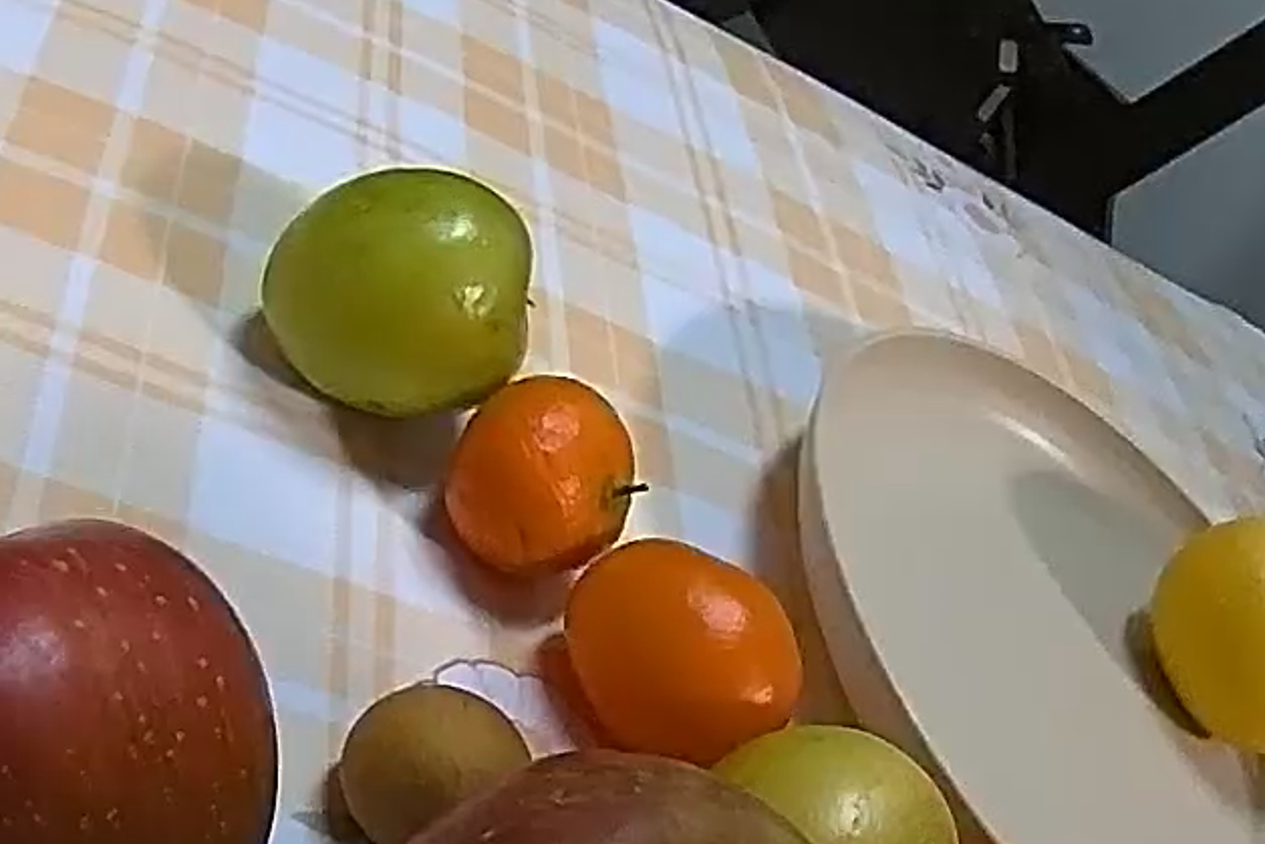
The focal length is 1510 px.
Does the green round fruit at (403,280) sit sideways between the yellow lemon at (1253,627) and the image's right edge? no
A sideways reach starts at the yellow lemon and ends at the green round fruit at (403,280). Which image direction is that, left or right? left
